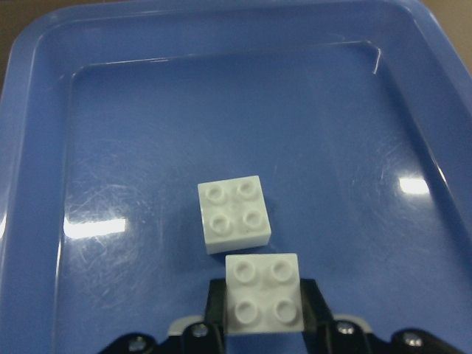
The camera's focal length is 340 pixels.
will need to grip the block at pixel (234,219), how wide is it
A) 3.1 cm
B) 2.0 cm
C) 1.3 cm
A

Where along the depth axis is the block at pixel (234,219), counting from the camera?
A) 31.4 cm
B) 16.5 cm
B

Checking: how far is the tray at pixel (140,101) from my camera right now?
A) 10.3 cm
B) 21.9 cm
B

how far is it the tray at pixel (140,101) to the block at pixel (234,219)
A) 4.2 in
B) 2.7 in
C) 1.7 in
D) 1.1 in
A

